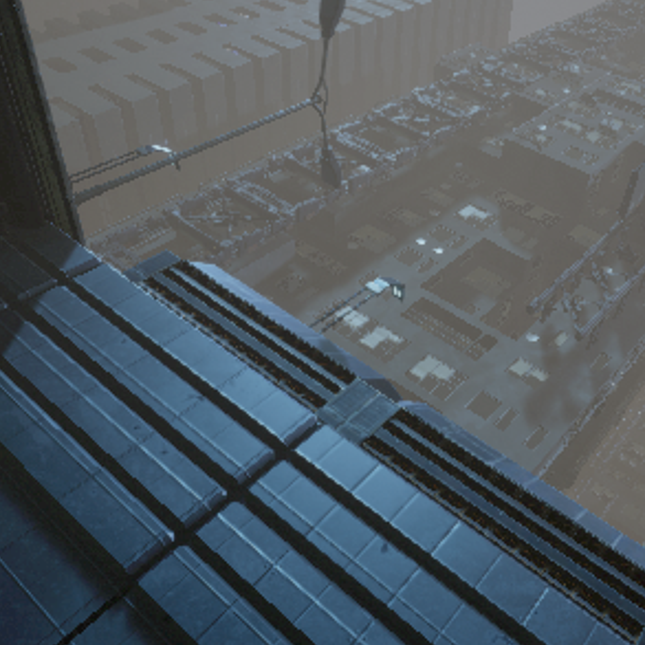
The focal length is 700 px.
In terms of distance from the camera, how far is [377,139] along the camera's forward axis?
150ft

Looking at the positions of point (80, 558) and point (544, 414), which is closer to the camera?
point (80, 558)

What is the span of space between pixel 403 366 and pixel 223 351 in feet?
65.9

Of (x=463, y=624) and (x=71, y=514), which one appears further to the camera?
(x=71, y=514)

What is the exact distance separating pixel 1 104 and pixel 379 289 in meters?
9.48

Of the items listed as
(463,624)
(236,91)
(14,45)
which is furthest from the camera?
(236,91)

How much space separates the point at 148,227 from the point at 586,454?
25.1 m

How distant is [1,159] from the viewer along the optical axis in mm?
14314

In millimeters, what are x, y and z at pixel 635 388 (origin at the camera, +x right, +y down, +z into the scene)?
(18921, 3927, 40391)

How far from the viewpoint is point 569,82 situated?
48263 mm

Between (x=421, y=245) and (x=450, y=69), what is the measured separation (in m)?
21.5

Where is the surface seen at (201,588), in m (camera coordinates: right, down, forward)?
(-1.49, 3.44, 9.64)

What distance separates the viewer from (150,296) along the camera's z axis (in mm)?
13987

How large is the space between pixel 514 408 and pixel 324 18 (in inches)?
695

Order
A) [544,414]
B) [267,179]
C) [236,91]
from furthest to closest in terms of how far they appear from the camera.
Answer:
[236,91], [267,179], [544,414]

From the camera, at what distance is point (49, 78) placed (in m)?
53.2

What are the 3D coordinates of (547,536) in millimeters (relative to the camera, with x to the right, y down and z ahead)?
(3505, 3272, 10627)

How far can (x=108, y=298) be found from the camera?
13871 mm

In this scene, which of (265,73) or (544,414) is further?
(265,73)

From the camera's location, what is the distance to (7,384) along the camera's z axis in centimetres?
1232

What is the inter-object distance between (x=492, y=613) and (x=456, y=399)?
21.6 m

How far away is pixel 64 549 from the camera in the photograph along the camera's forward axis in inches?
408

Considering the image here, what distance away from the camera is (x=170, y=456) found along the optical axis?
11185mm
